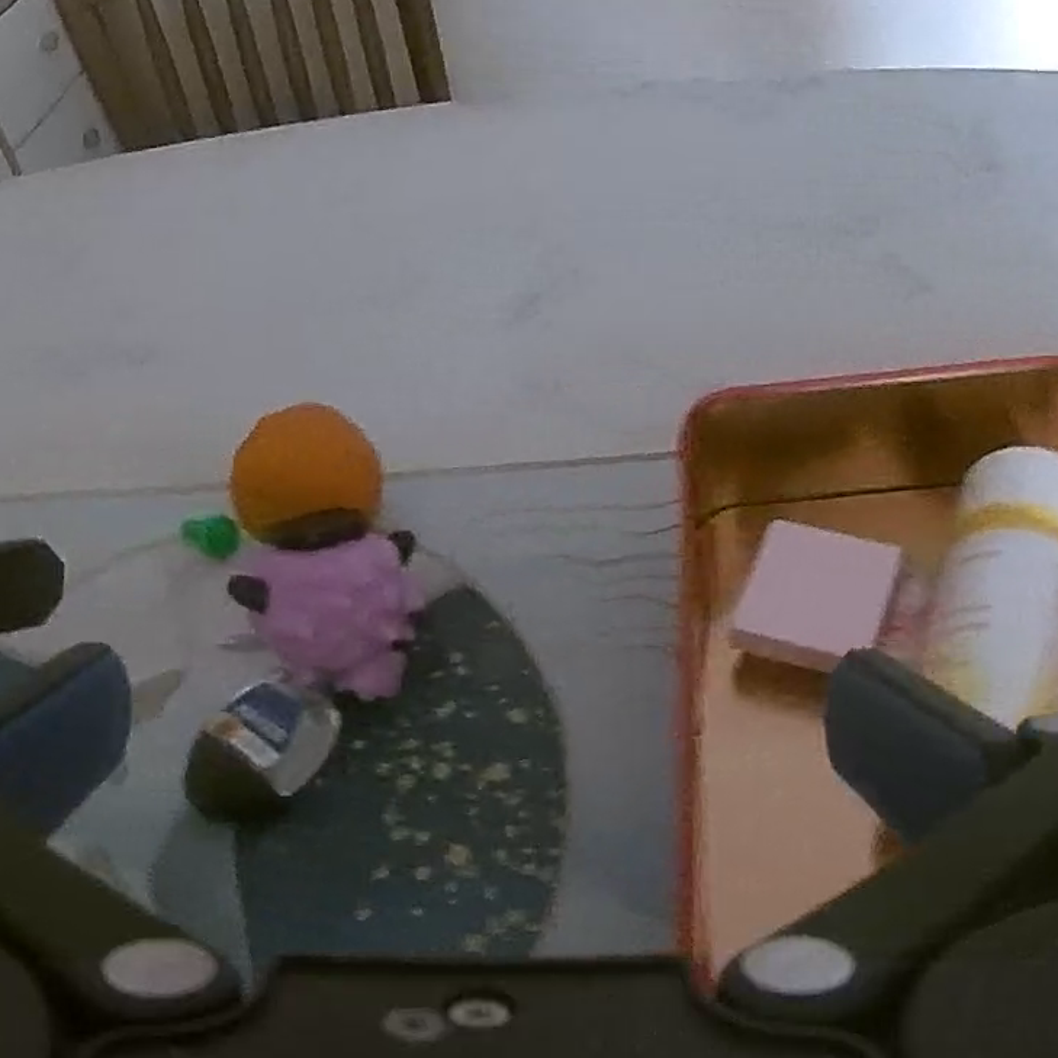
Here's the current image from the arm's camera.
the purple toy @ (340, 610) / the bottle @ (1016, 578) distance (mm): 191
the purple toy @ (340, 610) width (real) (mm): 50
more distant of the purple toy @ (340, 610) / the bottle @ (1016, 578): purple toy
